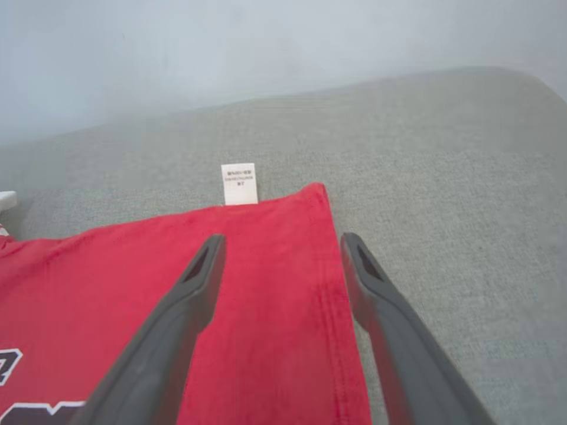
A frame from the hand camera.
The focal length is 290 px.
<question>If I drew a straight line from the spot at [194, 97] to the jersey seen at [150, 283], how long would it be?
(a) 15.0 in
(b) 7.7 in
(c) 29.2 in</question>
<answer>(a)</answer>
<question>How far away from the viewer does the jersey seen at [150, 283] sit?
(a) 4.0 in
(b) 8.0 in
(c) 5.7 in</question>
<answer>(b)</answer>
<question>Could you check if the spot at [194, 97] is closer to the camera than 10 in?
(a) No
(b) Yes</question>
<answer>(a)</answer>
<question>If you stretched a string from the spot at [475, 304] straight to the spot at [320, 362], how long would it be?
(a) 4.2 in
(b) 1.8 in
(c) 2.8 in</question>
<answer>(a)</answer>
<question>Tell me how far into the scene the spot at [475, 304] sits, measured from the camera.
(a) 6.9 in
(b) 4.9 in</question>
<answer>(a)</answer>
<question>What's nearer the camera in this picture, the spot at [81, 33] or the spot at [320, 362]?
(a) the spot at [320, 362]
(b) the spot at [81, 33]</question>
<answer>(a)</answer>
<question>If you measured from the camera, would the spot at [58, 323] or the spot at [203, 159] be closer?
(a) the spot at [203, 159]
(b) the spot at [58, 323]</question>
<answer>(b)</answer>
<question>Depth to the spot at [163, 136], please.
(a) 12.2 in
(b) 8.7 in</question>
<answer>(a)</answer>
